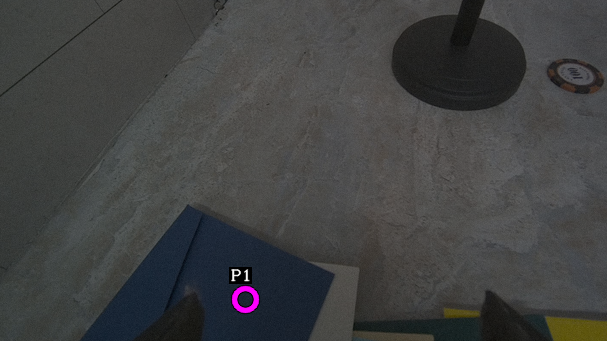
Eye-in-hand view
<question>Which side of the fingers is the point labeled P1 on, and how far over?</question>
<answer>2.0 in to the left</answer>
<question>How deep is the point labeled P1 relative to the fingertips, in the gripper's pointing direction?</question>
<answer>1.4 in</answer>
